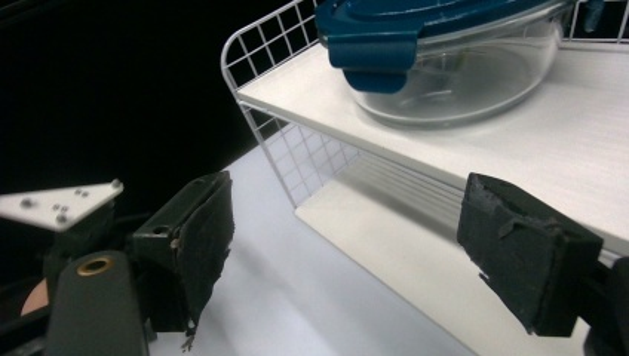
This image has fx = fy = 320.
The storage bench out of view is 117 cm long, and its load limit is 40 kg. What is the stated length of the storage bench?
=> The stated length of the storage bench is 117 cm.
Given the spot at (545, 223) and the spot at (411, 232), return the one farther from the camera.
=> The spot at (411, 232)
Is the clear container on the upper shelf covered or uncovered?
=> The clear container is covered by a lid.
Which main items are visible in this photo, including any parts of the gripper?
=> Two black gripper jaws, a lidded clear container and a white rack with shelves
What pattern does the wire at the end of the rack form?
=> A rectangular grid
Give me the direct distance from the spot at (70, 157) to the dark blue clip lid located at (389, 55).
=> 21.4 in
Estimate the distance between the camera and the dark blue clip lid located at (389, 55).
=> 6.0 in
